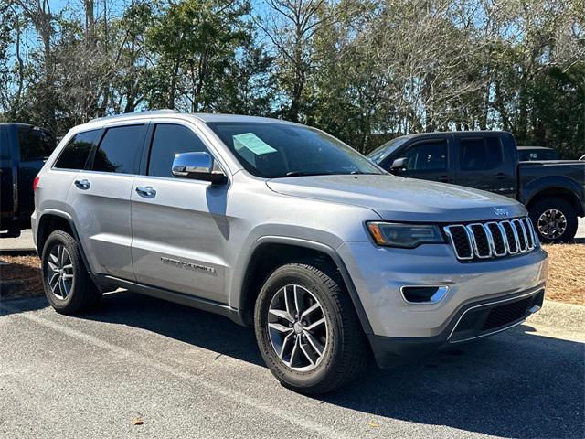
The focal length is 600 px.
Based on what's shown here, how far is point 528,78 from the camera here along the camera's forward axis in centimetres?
2991

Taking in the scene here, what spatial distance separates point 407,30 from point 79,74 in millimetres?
12704

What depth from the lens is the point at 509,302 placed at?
3.69m

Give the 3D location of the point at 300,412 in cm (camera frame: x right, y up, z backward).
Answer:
(5, -116, -357)

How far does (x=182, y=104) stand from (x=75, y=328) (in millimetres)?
21925

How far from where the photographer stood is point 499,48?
27500mm

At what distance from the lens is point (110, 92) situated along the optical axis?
24531mm

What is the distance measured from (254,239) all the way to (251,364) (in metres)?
1.06

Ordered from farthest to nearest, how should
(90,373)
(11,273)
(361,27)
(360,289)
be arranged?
(361,27) > (11,273) > (90,373) > (360,289)

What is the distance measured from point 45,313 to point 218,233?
8.99ft

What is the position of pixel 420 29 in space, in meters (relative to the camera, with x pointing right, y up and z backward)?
(4.70, 6.94, -21.86)

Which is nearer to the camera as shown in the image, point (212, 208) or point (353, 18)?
point (212, 208)

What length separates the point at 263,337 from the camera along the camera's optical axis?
13.2 ft

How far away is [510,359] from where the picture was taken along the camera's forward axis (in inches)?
179

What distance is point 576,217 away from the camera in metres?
10.1

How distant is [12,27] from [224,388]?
25.9 m

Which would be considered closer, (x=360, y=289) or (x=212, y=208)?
(x=360, y=289)

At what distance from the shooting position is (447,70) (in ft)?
76.5

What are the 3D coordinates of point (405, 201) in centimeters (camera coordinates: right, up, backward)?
(68, 11, -361)

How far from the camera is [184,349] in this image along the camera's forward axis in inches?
189

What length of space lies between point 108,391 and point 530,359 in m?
3.08

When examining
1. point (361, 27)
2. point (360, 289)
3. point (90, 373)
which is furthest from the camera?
point (361, 27)
